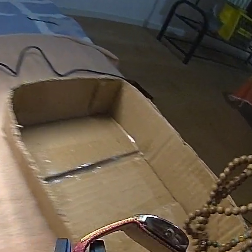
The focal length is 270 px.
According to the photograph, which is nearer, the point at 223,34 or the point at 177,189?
the point at 177,189

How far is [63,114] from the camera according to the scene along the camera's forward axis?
0.330 meters

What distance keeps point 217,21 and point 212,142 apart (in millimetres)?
1109

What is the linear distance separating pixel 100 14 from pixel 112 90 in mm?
1642

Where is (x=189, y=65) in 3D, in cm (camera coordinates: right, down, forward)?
(43.5, -42.3, 176.6)

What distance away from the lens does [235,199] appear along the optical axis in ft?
3.015

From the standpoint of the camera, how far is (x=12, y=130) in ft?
0.724

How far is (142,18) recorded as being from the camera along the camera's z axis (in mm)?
2001

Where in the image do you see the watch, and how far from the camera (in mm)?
[158, 233], 114 mm

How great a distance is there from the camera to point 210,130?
121.7 cm

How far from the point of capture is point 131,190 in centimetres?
29.7

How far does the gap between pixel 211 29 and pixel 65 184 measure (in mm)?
1861

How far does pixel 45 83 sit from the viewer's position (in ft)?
0.938

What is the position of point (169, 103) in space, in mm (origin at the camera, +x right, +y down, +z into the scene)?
(201, -105, 1237)

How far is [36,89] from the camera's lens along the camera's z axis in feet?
0.925

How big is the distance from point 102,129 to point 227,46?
8.224ft

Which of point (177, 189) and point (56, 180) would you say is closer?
point (56, 180)
